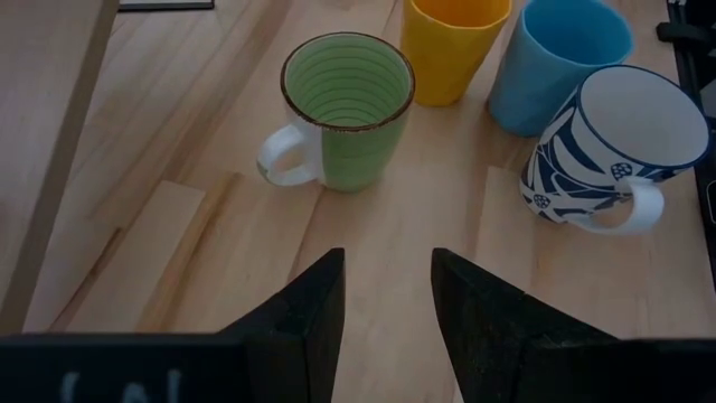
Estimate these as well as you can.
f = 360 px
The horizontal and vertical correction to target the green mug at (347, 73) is 2.0 cm left and 5.6 cm up.
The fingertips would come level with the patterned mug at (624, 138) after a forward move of 16.0 cm.
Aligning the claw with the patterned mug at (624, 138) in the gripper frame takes 17.7 cm right and 1.3 cm up.
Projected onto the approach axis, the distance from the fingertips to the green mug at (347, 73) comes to 18.9 cm.
